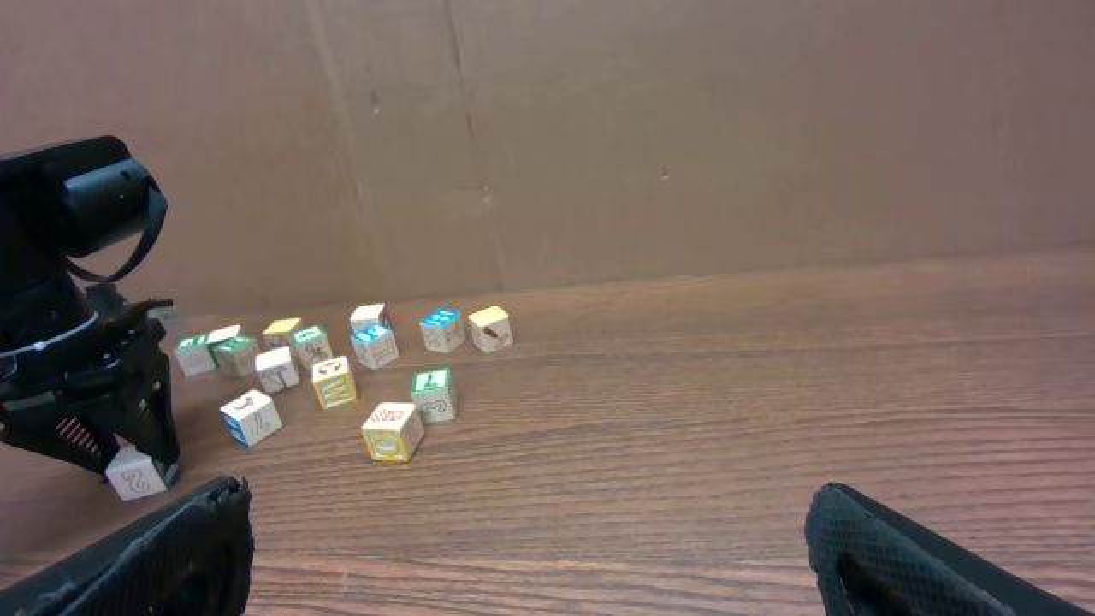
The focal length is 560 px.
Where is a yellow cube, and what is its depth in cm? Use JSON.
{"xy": [332, 377], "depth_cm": 47.1}
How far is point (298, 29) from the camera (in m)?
0.56
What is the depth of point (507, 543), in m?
0.32
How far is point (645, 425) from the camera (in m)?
0.40
